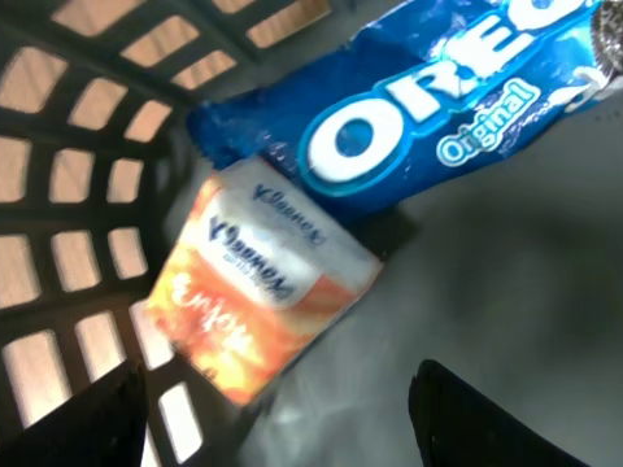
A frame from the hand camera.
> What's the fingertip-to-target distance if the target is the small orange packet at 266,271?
about 3.1 centimetres
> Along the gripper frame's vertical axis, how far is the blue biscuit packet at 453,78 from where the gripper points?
5.9 centimetres up
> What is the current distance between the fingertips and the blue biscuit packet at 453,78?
about 10.0 centimetres
